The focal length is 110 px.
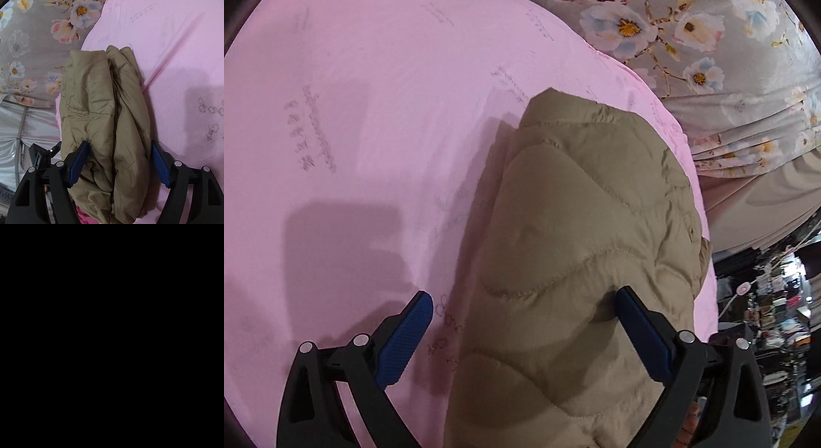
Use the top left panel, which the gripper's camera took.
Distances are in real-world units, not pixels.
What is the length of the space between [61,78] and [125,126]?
90.4 centimetres

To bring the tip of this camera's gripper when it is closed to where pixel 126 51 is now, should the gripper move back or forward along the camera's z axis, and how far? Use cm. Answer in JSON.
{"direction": "forward", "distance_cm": 3.7}

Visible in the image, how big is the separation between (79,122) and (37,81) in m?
0.894

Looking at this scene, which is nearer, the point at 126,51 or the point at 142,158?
the point at 142,158

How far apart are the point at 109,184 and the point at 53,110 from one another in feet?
3.406

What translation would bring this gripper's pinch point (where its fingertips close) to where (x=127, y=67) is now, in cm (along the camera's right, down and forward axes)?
(1.0, -10.1, 0.4)

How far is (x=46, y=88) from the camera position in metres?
0.842

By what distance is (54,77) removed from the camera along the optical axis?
0.775 m

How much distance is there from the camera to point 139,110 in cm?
11.1

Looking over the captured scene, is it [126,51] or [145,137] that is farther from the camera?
[126,51]

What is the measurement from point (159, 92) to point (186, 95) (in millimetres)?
34

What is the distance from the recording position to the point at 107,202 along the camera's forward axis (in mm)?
93

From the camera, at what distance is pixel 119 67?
0.446ft

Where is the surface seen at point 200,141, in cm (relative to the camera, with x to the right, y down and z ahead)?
(7.6, 2.5, 6.5)

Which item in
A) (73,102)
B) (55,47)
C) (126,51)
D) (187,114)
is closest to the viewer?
(187,114)

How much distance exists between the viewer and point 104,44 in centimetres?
32.4

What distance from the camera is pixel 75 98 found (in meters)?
0.135

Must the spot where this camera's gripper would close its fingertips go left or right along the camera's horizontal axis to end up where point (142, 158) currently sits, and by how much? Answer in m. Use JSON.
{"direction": "right", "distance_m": 0.020}

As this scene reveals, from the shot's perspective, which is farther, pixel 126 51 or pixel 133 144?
pixel 126 51

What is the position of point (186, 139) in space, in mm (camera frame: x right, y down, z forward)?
(68, 25, 79)

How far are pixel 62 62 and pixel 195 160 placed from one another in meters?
0.882

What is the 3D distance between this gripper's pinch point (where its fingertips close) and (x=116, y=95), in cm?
6.1

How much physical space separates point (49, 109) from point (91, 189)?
103.4 centimetres

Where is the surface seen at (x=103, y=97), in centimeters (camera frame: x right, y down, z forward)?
(-1.0, -1.6, 11.9)

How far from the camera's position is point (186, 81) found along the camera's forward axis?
85 mm

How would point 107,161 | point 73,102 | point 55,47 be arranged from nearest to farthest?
point 107,161, point 73,102, point 55,47

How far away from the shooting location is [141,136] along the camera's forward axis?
0.107 metres
